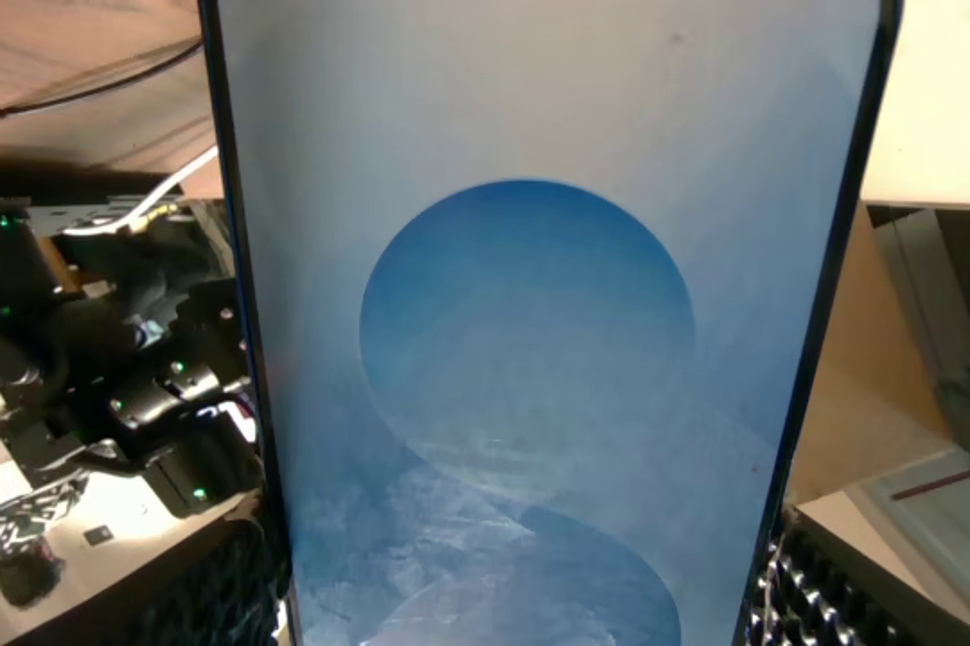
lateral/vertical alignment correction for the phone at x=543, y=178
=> You'd go 0.3 cm to the right and 5.7 cm up.
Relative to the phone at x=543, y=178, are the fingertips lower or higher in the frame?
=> The fingertips are lower in the frame.
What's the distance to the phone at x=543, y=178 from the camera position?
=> Close to 7.1 cm.
